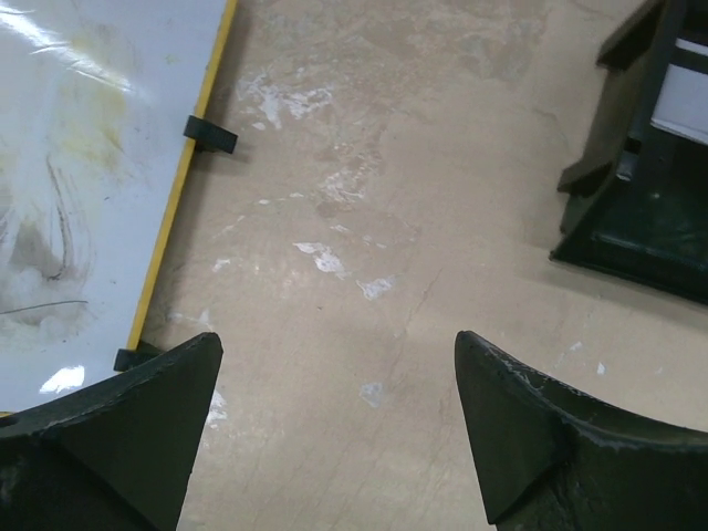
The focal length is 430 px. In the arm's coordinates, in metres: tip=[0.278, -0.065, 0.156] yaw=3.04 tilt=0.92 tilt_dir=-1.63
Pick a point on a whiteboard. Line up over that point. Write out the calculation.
Whiteboard: at (106, 77)
Spot straight below the gripper: (354, 324)
Error right in the image ≈ -0.140 m
Error up in the image ≈ 0.141 m
Image right, in the arm's axes = (cos(yaw), sin(yaw)) = (cos(3.04), sin(3.04)) = (-0.995, 0.101)
Image up, in the arm's axes = (-sin(yaw), cos(yaw)) = (-0.101, -0.995)
Move = error right × image right + error up × image up = -0.140 × (-0.995, 0.101) + 0.141 × (-0.101, -0.995) = (0.125, -0.154) m
Target = tip + move = (0.278, -0.065) + (0.125, -0.154) = (0.403, -0.219) m
Length of the move = √(0.125² + (-0.154)²) = 0.198 m
Lined up before the move (within 0.02 m)? 0.198 ≥ 0.02, so no
